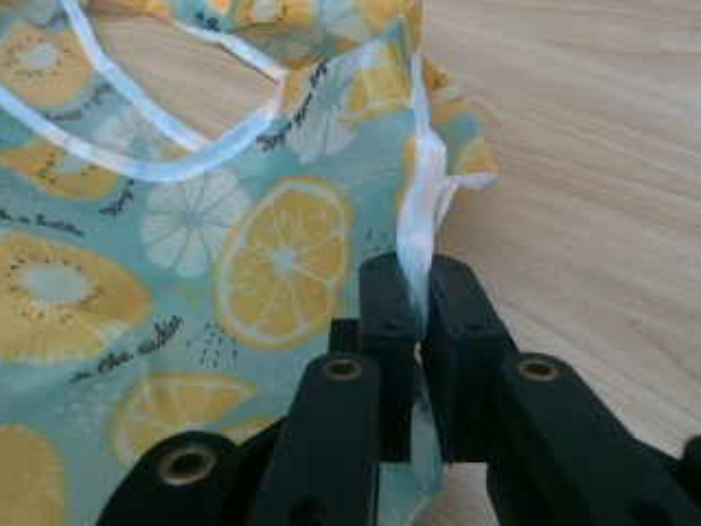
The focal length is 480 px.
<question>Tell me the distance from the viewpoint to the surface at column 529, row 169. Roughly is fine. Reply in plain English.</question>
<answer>The depth of the surface at column 529, row 169 is 7 in.</answer>
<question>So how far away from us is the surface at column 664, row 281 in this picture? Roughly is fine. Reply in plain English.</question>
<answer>The distance from the camera to the surface at column 664, row 281 is 6 in.</answer>
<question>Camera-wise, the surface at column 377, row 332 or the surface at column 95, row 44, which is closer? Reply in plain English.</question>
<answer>Comparing the surface at column 377, row 332 with the surface at column 95, row 44, the nearer to the camera is the surface at column 377, row 332.</answer>
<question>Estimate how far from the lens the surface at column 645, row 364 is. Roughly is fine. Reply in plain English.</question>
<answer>Along the camera's viewing axis, the surface at column 645, row 364 is 5 in out.</answer>
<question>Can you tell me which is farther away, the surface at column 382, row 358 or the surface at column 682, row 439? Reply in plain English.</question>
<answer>Between the surface at column 382, row 358 and the surface at column 682, row 439, the one lying at greater depth is the surface at column 682, row 439.</answer>
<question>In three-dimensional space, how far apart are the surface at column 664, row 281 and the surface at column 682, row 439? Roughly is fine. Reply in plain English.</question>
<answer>Going straight from the surface at column 664, row 281 to the surface at column 682, row 439 covers 2 in.</answer>
